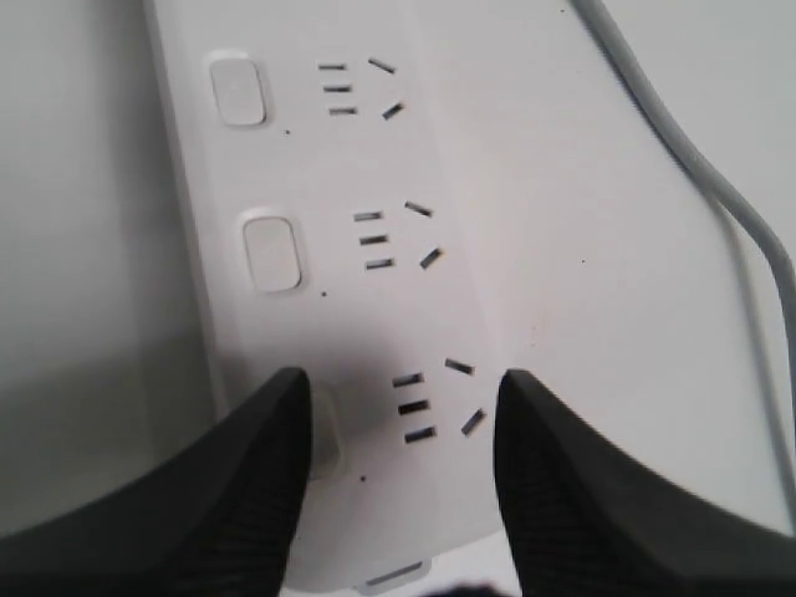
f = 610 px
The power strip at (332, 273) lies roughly 5 cm from the fingertips.
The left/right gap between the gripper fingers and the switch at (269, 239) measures 3 cm left.
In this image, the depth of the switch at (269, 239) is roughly 15 cm.
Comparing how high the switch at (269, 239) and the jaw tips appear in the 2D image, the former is higher.
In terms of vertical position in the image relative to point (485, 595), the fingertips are further up.
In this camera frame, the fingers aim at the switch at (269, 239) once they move up.
